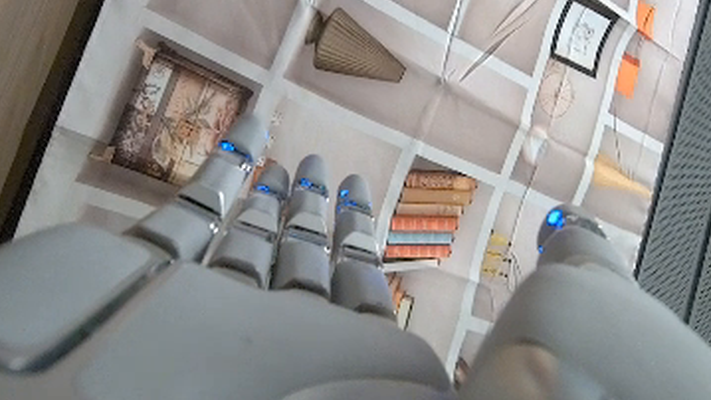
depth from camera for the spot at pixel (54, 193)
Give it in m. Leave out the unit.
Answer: 0.486
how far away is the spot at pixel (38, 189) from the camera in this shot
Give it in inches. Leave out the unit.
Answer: 18.9
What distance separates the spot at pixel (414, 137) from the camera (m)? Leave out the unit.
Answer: 0.605
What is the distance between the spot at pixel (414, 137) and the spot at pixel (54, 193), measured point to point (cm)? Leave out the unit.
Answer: 42.1
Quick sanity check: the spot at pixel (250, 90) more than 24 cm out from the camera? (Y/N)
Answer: Y.
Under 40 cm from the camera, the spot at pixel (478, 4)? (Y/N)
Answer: N.
